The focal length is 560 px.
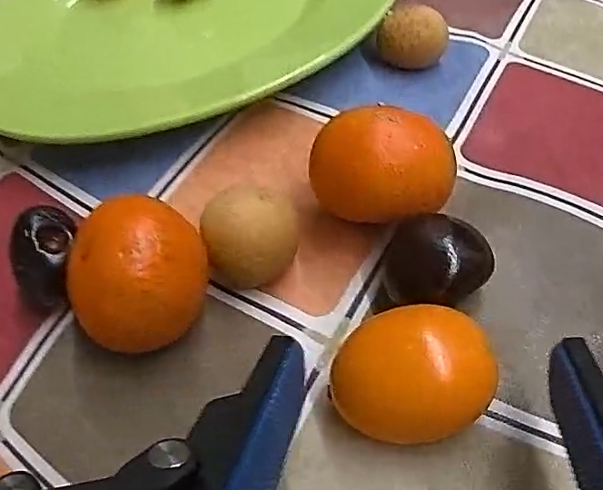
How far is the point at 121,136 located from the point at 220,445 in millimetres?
121

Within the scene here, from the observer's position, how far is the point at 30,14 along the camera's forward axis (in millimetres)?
256

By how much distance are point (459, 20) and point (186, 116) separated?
0.138m

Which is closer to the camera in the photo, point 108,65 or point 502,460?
point 502,460

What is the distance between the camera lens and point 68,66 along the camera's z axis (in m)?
0.233

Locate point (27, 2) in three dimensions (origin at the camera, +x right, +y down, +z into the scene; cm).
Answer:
(-15.8, -12.6, 26.2)

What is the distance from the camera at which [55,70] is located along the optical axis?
0.758ft

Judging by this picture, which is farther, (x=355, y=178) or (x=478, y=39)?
(x=478, y=39)

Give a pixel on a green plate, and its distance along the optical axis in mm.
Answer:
(252, 44), 226 mm

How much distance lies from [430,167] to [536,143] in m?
0.065

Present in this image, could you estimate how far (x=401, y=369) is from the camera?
115mm

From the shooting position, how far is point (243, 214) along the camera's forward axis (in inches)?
5.78

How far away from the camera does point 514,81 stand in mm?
205

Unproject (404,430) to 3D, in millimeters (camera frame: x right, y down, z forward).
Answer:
(21, 41, 115)

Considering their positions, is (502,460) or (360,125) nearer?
(502,460)

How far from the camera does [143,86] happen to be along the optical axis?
0.704 ft

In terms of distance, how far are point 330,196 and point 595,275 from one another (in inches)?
3.21

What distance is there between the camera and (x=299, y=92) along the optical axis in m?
0.210
